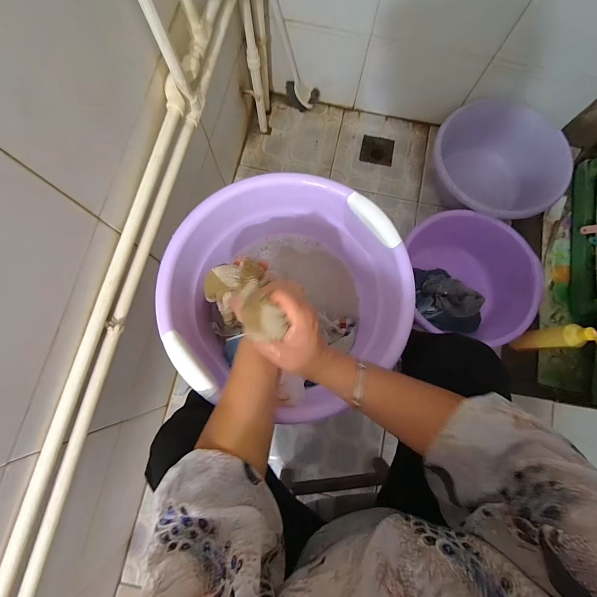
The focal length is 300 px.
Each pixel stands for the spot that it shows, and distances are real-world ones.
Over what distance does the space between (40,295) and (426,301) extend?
2.722 ft

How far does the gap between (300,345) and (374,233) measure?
0.866ft

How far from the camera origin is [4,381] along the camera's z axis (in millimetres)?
337

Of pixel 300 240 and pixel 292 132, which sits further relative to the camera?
pixel 292 132

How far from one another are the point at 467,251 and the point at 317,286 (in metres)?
0.568

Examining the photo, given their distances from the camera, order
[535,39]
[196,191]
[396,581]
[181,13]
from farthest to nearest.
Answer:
[535,39] > [196,191] > [181,13] > [396,581]

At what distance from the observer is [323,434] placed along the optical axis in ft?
2.678

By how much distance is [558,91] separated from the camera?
0.857m

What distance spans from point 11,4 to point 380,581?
590 mm

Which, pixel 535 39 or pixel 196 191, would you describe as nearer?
pixel 196 191

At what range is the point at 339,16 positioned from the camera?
77.1cm

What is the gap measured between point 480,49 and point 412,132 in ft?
0.857

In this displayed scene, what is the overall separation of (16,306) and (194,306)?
237 millimetres

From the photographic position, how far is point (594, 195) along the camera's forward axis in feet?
2.926

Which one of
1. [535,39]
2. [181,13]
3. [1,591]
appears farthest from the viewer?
[535,39]

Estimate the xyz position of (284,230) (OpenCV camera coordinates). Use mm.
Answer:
(-30, -146, 648)

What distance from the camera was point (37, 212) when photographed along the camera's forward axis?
335mm

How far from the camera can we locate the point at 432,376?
575mm

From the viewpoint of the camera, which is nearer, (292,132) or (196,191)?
(196,191)

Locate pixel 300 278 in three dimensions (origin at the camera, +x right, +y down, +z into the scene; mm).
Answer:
(4, -43, 634)

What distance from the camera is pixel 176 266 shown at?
1.581ft

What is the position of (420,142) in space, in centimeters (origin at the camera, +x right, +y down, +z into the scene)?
(41.1, -52.5, 100.9)

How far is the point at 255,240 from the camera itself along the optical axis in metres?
0.638
